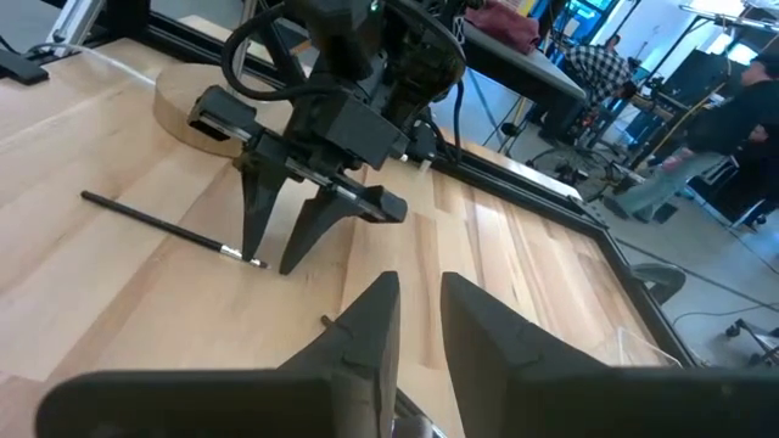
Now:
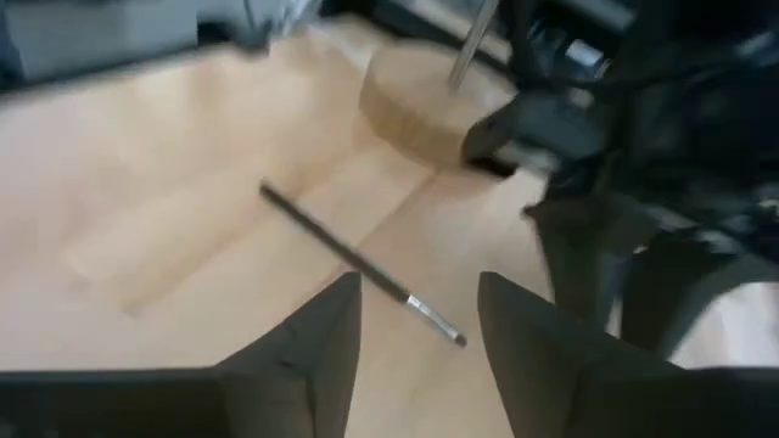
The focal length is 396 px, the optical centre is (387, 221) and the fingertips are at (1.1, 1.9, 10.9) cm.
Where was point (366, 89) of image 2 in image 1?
[157, 105]
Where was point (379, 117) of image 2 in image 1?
[174, 126]
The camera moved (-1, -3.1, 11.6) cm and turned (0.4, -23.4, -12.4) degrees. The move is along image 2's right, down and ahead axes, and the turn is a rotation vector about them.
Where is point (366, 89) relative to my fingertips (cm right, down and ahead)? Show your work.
In image 1: (157, 105)
Lens distortion: small
Corrected for the turn = (157, 105) rotated by (-0.4, 23.4, 12.4) degrees = (364, 97)
Shift in y = 97 - 89 = 8 px, too small to triangulate
Depth: about 30.4 cm
Right of the camera = (x - centre x) * depth / focal length = (366 - 387) * 30.4 / 396 = -1.6 cm
Down from the camera = (y - centre y) * depth / focal length = (89 - 221) * 30.4 / 396 = -10.1 cm
From the fingertips = (right, down, depth) - fingertips = (-1.6, -10.1, 30.4) - (1.1, 1.9, 10.9) = (-2.7, -12.0, 19.5) cm
Would the fingertips close on that exact spot? no
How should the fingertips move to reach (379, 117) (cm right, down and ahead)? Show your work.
In image 1: (174, 126)
Lens distortion: small
Corrected for the turn = (174, 126) rotated by (-0.4, 23.4, 12.4) degrees = (374, 117)
Shift in x = 374 - 379 = -5 px, too small to triangulate
Depth: about 29.4 cm
Right of the camera = (x - centre x) * depth / focal length = (379 - 387) * 29.4 / 396 = -0.6 cm
Down from the camera = (y - centre y) * depth / focal length = (117 - 221) * 29.4 / 396 = -7.7 cm
From the fingertips = (right, down, depth) - fingertips = (-0.6, -7.7, 29.4) - (1.1, 1.9, 10.9) = (-1.7, -9.6, 18.5) cm
Would the fingertips close on that exact spot? no
